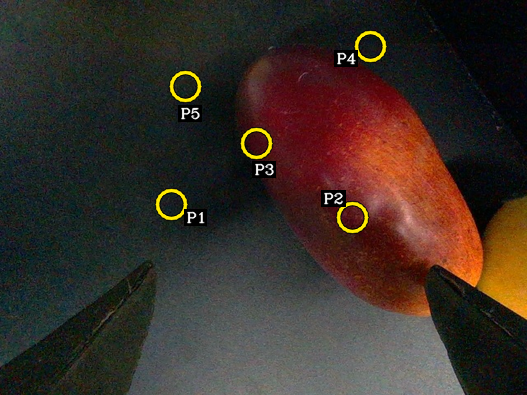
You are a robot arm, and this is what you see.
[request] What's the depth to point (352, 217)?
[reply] From where the picture was taken, point (352, 217) is about 4.0 inches away.
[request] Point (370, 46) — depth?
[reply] Looking through the camera, point (370, 46) is about 6.6 inches away.
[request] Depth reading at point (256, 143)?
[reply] The depth at point (256, 143) is 4.5 inches.
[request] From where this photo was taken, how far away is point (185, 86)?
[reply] The distance from the camera to point (185, 86) is 6.6 inches.
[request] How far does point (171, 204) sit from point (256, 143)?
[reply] Measured point to point, point (256, 143) and point (171, 204) are 2.7 inches apart.
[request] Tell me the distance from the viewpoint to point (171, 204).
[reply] The z-distance from the camera to point (171, 204) is 6.4 inches.
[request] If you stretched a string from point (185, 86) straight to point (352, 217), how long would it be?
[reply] The vector from point (185, 86) to point (352, 217) has a length of 4.5 inches.
